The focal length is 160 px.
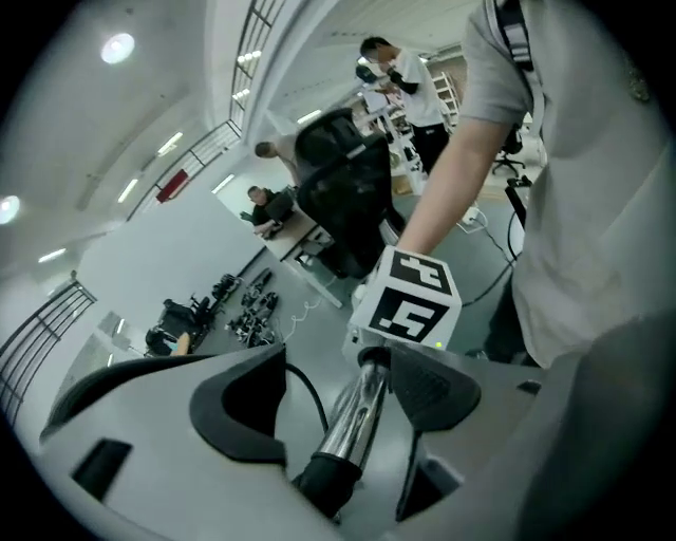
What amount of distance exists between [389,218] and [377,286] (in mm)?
751

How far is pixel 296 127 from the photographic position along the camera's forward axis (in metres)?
2.49

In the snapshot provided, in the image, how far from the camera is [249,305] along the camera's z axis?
2.36 m

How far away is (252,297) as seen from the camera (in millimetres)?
2423

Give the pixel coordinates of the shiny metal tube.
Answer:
[358, 416]

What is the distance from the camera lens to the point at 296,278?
2237 millimetres

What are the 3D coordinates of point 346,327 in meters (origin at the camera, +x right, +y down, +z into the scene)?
(0.077, 0.511, 1.323)

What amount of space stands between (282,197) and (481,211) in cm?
200.8

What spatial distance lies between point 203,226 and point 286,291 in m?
2.72

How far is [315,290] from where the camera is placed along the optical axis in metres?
1.85

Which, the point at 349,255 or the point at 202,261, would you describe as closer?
the point at 349,255

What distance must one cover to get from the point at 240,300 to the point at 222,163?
4.23 meters

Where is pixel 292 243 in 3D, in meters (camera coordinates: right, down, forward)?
(-0.315, -0.165, 1.071)

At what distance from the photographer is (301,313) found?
67.99 inches

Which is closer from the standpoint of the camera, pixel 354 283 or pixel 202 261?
pixel 354 283

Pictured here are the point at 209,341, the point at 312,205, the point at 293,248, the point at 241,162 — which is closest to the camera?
the point at 312,205

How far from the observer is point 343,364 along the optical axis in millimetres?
1123

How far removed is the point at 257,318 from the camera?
191.1 cm
